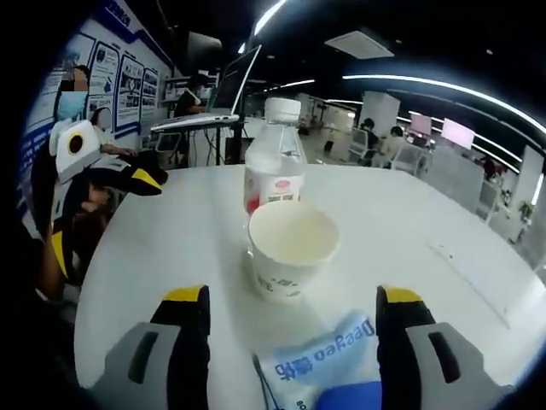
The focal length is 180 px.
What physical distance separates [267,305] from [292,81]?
5.860m

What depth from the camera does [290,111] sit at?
0.471 ft

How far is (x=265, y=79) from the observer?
4547 millimetres

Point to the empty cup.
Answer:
[290, 252]

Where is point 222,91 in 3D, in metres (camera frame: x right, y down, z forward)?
(-0.265, -0.467, 0.579)

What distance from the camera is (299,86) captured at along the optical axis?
4567 mm

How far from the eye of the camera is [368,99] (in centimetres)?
404.2

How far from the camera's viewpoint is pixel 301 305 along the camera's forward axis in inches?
6.70

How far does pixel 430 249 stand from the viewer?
0.270 meters

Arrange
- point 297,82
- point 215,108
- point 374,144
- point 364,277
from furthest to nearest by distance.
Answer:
point 297,82
point 374,144
point 215,108
point 364,277

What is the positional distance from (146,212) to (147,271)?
152 millimetres

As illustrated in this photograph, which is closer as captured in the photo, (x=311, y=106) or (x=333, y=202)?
(x=333, y=202)

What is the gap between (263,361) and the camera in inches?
4.06

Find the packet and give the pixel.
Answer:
[328, 371]

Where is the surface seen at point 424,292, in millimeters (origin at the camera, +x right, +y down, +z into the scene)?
(195, 120, 183)

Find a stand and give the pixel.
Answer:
[218,143]

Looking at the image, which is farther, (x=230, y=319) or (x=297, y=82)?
(x=297, y=82)

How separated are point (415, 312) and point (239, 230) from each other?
0.246 m

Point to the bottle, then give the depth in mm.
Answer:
[273, 166], 157 mm

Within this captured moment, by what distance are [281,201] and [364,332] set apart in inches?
5.80

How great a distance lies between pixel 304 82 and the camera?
443.5 centimetres
